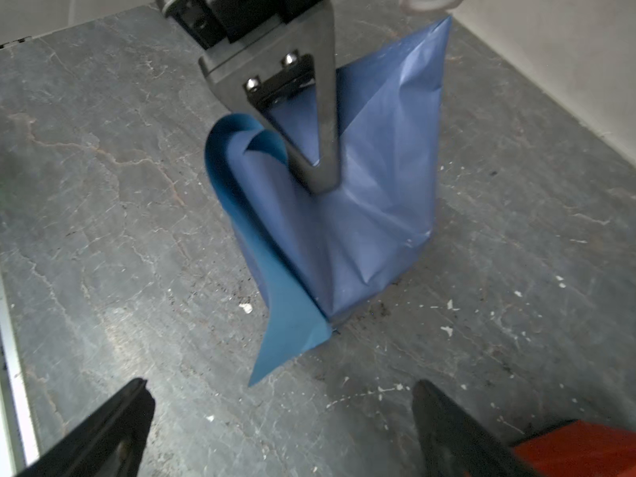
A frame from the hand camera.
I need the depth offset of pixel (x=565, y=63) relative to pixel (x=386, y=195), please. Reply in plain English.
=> Around 285 mm deeper.
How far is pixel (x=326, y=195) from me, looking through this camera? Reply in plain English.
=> Roughly 157 mm from the viewpoint.
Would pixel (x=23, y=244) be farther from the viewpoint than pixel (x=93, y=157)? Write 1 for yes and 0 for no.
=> 0
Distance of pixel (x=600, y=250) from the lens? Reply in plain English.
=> Close to 344 mm.
